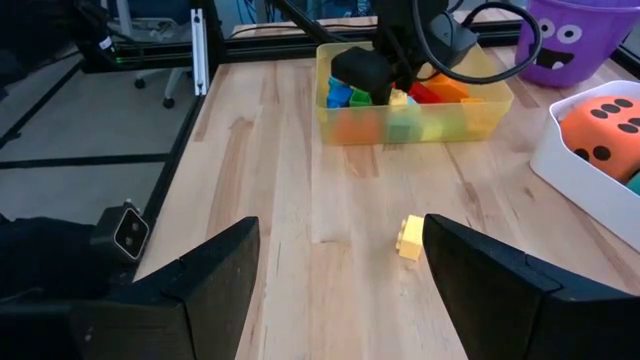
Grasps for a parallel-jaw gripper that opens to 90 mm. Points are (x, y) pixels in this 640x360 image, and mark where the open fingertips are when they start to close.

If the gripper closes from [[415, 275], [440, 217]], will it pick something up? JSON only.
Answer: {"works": false, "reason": "slips"}

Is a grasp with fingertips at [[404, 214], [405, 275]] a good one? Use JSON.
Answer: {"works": true}

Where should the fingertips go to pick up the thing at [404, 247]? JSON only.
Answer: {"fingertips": [[386, 242], [425, 243]]}

